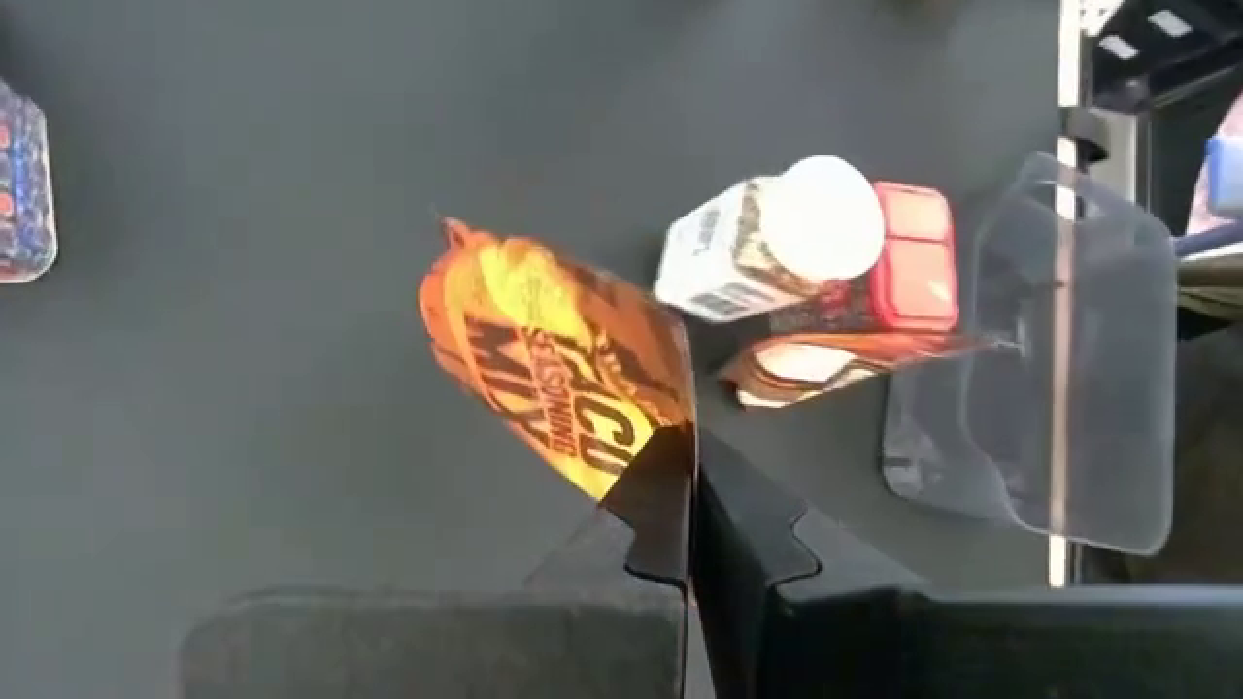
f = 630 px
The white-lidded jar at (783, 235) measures 5.2 cm across.
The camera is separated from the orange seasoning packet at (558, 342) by 12.1 cm.
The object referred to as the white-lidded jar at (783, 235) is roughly 10.6 cm long.
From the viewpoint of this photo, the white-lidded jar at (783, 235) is 22.6 cm away.
